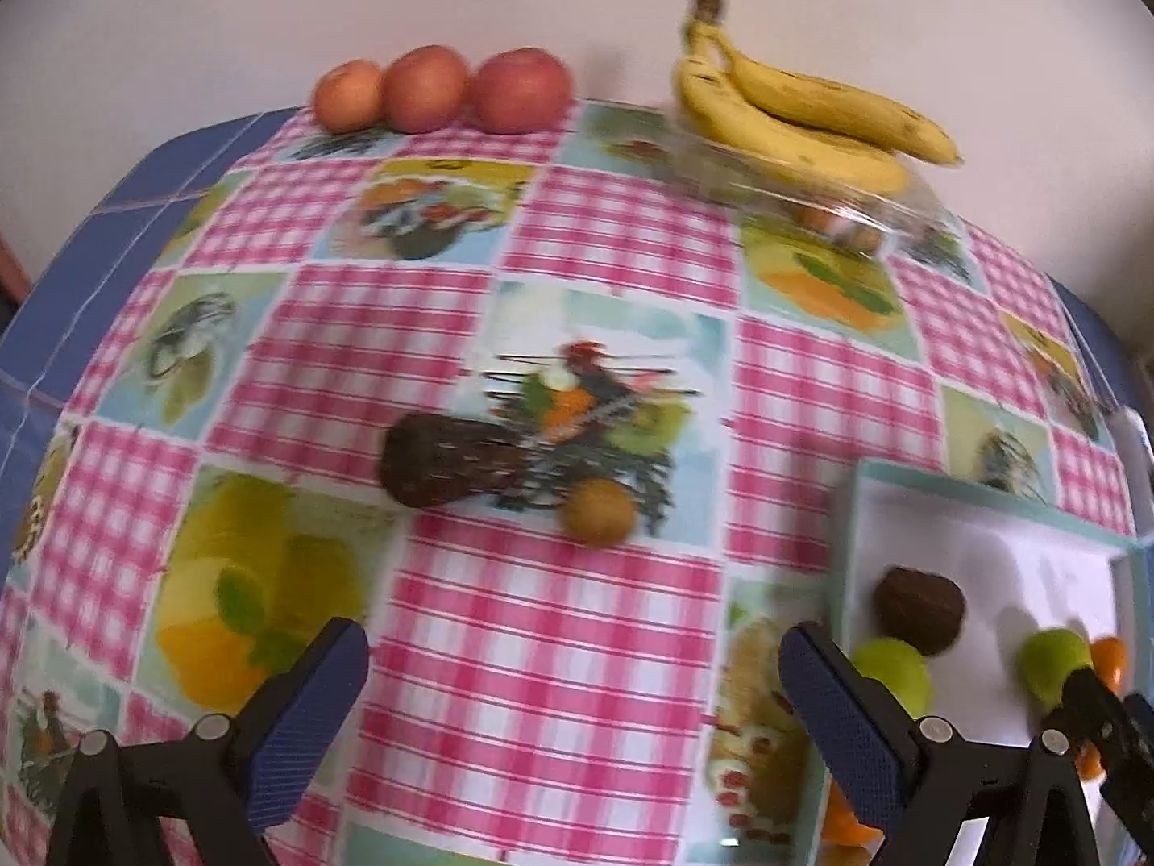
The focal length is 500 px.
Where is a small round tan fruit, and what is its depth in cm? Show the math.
Pixel: (599, 513)
Edge pixels: (558, 513), (637, 513)
Apparent size = 637 − 558 = 79 px
True size ≈ 2.8 cm
Depth = focal length × true size ÷ apparent size = 500 × 2.8 ÷ 79 = 17.7 cm
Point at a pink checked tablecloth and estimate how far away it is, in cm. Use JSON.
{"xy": [529, 634], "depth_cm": 17.5}
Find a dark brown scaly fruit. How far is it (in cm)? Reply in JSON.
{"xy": [444, 465], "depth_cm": 17.2}
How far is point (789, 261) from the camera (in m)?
0.256
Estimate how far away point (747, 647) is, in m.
0.174
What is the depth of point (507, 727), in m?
0.160
